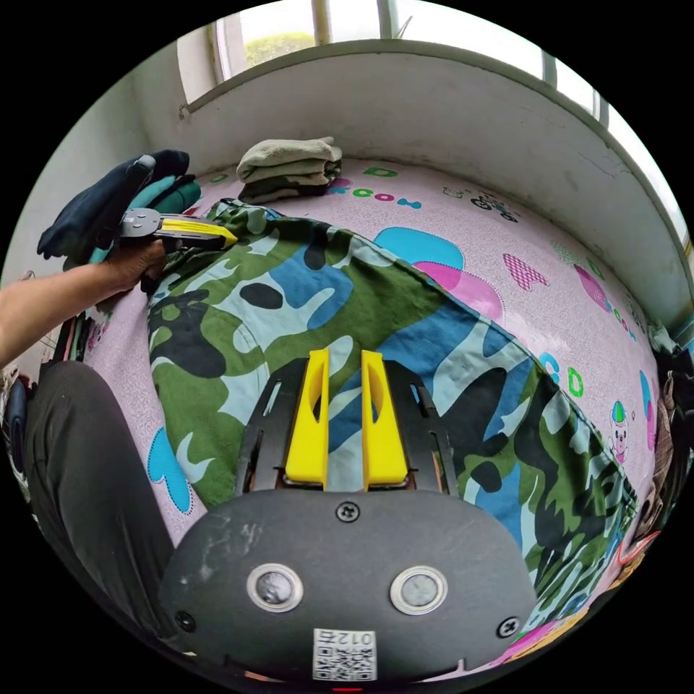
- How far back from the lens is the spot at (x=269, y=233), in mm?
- About 306mm.
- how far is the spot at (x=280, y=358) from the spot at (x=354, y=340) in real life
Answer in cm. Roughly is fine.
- About 8cm.
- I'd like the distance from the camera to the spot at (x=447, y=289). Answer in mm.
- About 256mm.
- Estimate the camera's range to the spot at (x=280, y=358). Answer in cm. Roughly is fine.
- About 20cm.
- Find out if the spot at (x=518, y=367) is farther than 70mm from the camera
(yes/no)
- Yes.
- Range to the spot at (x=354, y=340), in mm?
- About 213mm.
